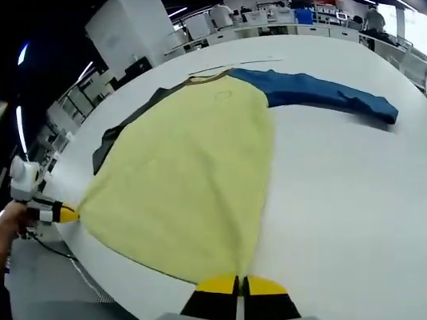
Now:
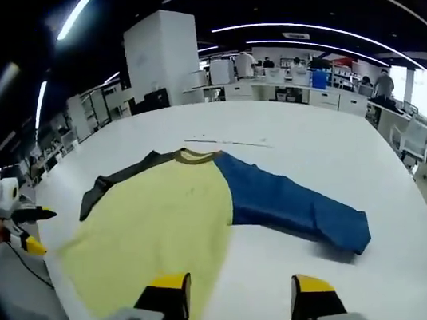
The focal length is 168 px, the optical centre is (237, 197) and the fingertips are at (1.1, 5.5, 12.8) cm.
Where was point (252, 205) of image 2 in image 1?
[284, 89]
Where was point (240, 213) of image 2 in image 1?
[275, 96]
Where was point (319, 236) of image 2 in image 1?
[354, 108]
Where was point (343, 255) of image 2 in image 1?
[378, 124]
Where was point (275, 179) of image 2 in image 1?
[295, 76]
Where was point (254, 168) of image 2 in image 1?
[271, 72]
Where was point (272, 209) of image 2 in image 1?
[303, 91]
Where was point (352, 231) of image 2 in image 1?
[380, 104]
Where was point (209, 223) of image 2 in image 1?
[246, 112]
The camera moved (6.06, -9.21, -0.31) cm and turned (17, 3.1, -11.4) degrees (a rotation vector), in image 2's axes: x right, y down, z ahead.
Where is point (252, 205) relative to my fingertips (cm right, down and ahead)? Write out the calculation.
Same point in image 1: (284, 89)
Lens distortion: too large to triangulate
Estimated depth: about 26.0 cm
Right of the camera = (x - centre x) * depth / focal length = (252 - 237) * 26.0 / 168 = 2.3 cm
Down from the camera = (y - centre y) * depth / focal length = (205 - 197) * 26.0 / 168 = 1.2 cm
Offset = (right, down, depth) - fingertips = (2.3, 1.2, 26.0) - (1.1, 5.5, 12.8) = (1.2, -4.3, 13.2) cm
Between the fingers? no
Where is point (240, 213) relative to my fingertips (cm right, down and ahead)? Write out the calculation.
Same point in image 1: (275, 96)
Lens distortion: too large to triangulate
Estimated depth: about 25.4 cm
Right of the camera = (x - centre x) * depth / focal length = (240 - 237) * 25.4 / 168 = 0.5 cm
Down from the camera = (y - centre y) * depth / focal length = (213 - 197) * 25.4 / 168 = 2.4 cm
Offset = (right, down, depth) - fingertips = (0.5, 2.4, 25.4) - (1.1, 5.5, 12.8) = (-0.6, -3.1, 12.6) cm
Between the fingers? no
